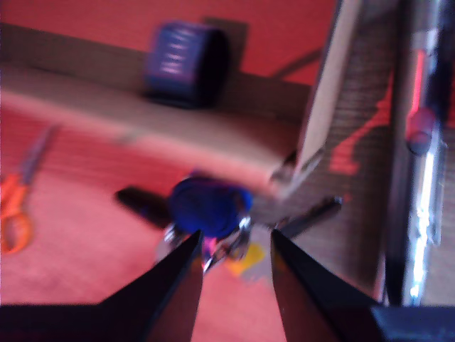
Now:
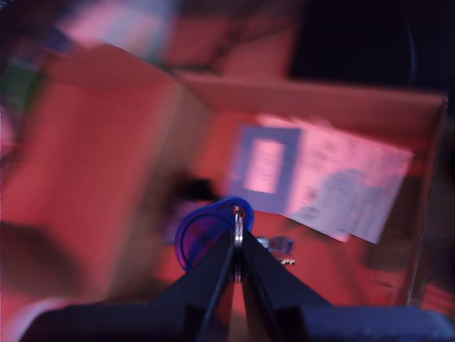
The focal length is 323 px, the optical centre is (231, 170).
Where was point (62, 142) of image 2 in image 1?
out of view
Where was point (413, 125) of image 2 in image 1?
out of view
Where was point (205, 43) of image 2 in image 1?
out of view
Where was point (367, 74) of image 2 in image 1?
out of view
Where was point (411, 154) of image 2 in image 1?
out of view
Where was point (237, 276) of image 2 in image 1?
on the gripper
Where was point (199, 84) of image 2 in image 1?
out of view
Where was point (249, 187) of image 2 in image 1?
out of view
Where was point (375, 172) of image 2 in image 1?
out of view
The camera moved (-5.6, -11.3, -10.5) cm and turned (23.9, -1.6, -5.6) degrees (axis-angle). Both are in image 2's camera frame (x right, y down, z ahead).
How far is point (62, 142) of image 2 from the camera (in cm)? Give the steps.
Match in image 1: out of view, so can't triangulate
Estimated depth ≈ 42.7 cm
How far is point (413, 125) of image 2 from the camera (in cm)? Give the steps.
Match in image 1: out of view, so can't triangulate
Estimated depth ≈ 24.6 cm
